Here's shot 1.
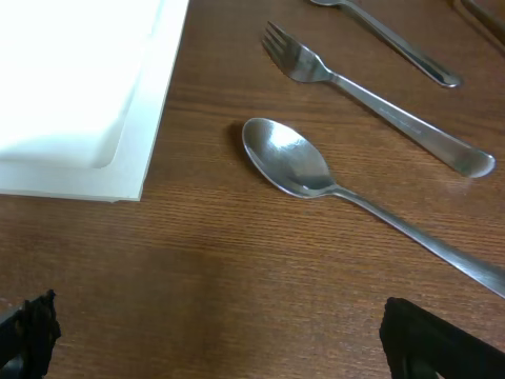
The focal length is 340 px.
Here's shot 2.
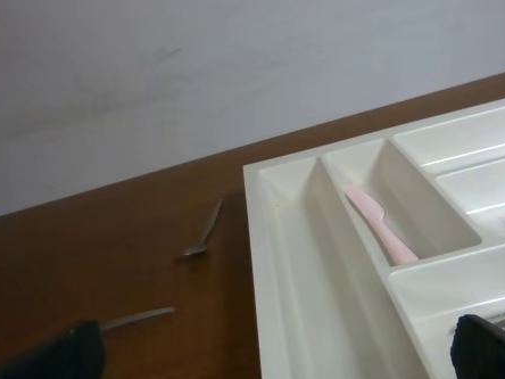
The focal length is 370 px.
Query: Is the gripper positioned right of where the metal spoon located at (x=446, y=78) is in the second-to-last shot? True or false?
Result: False.
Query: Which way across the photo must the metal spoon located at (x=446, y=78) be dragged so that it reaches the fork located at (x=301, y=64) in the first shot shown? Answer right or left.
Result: Left.
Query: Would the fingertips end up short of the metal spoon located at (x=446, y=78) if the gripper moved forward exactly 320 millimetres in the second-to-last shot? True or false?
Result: False.
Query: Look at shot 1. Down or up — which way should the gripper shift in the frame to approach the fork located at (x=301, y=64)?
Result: Up.
